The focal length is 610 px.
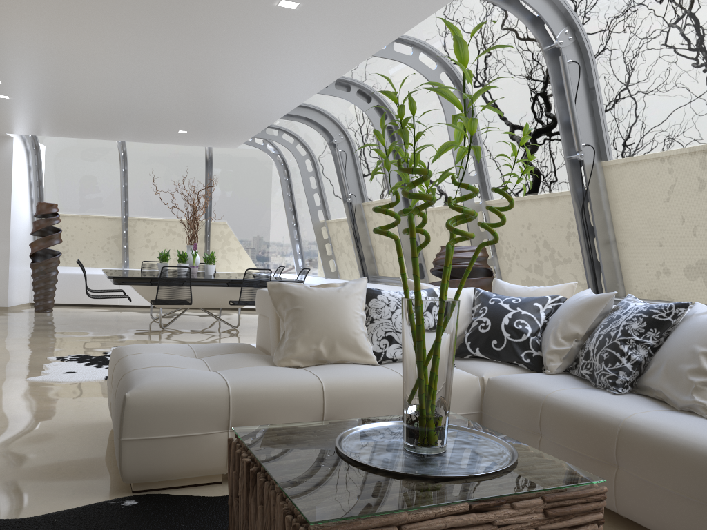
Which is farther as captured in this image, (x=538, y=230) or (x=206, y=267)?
(x=206, y=267)

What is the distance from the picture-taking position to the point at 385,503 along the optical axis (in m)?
1.62

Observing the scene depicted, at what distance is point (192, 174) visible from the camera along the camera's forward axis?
11.7 meters

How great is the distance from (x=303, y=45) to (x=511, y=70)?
190 cm

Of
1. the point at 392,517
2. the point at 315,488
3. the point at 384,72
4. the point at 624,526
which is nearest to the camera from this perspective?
the point at 392,517

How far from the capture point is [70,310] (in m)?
10.6

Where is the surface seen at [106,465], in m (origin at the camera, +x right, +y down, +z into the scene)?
(-1.22, 0.99, 3.03)

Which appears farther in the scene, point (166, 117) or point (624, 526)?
point (166, 117)

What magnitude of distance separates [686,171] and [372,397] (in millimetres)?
2813

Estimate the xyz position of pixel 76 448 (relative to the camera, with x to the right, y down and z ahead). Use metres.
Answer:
(-1.48, 0.98, 3.27)

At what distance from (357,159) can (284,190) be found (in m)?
3.14

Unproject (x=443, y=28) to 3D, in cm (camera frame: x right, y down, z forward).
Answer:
(83, -218, 564)

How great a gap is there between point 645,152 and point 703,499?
3.09 meters

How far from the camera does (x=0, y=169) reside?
10.2 metres

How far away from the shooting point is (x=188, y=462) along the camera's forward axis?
2.71 m

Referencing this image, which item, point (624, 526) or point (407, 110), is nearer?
point (624, 526)

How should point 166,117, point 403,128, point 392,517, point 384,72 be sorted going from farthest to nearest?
point 166,117
point 384,72
point 403,128
point 392,517

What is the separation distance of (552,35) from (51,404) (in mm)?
4702

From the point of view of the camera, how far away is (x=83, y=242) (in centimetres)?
1170

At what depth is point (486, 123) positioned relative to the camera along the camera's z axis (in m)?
6.14

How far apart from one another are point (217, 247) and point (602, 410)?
1026cm

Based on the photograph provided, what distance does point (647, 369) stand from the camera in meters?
2.86

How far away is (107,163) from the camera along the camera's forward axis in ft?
37.5
